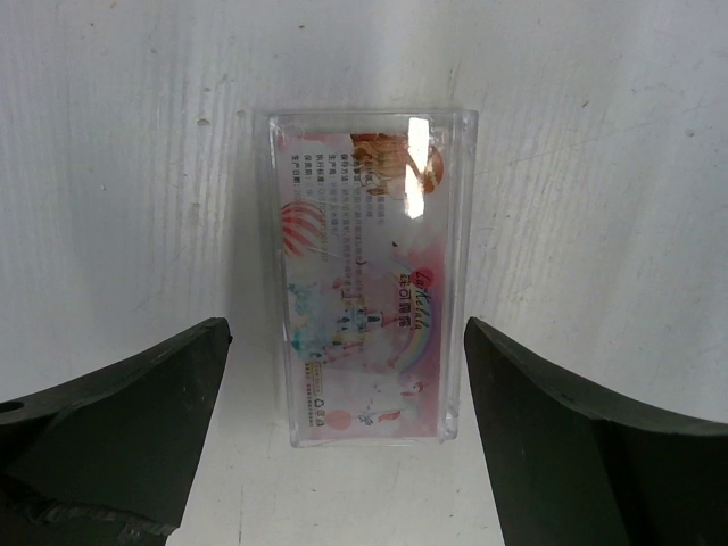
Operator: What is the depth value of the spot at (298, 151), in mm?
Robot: 129 millimetres.
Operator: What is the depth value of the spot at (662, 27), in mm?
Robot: 135 millimetres.
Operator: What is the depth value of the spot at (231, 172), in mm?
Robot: 143 millimetres.
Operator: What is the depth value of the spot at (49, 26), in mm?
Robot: 127 millimetres.
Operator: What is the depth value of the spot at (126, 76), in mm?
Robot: 132 millimetres.
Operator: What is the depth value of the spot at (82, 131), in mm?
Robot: 137 millimetres.
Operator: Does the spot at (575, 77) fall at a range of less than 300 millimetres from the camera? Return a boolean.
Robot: True
